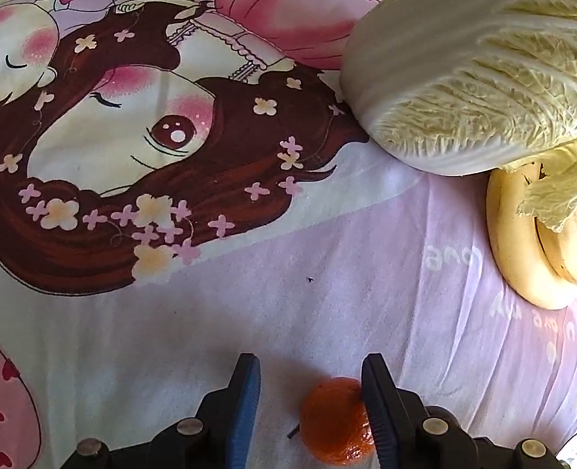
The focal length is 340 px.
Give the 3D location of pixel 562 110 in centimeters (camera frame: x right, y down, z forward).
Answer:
(10.7, -5.4, 9.5)

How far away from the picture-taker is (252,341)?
129 mm

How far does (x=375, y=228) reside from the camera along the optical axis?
169mm

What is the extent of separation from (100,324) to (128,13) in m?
0.172

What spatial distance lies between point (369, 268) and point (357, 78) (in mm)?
98

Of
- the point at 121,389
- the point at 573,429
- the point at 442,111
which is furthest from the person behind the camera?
the point at 573,429

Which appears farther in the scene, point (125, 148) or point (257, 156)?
point (257, 156)

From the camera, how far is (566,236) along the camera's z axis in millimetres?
161

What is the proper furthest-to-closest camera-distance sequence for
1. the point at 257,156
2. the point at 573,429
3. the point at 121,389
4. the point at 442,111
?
1. the point at 573,429
2. the point at 257,156
3. the point at 442,111
4. the point at 121,389

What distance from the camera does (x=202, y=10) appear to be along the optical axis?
0.576 feet

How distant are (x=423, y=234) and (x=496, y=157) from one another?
61mm

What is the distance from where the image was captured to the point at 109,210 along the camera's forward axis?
127 millimetres

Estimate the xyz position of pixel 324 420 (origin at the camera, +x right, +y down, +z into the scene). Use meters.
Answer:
(0.012, 0.066, 0.107)

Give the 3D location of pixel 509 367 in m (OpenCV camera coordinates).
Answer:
(0.147, 0.085, 0.177)

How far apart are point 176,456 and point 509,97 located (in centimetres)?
16.3

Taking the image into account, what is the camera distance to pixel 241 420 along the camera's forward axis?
0.082 metres

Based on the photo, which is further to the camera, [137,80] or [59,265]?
[137,80]

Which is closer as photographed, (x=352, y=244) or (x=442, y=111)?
(x=442, y=111)

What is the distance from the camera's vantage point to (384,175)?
0.185 meters

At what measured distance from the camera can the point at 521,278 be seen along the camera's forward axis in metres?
0.193

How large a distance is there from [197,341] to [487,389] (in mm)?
171

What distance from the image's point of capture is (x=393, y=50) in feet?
0.436

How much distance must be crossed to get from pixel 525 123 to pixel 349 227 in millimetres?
97
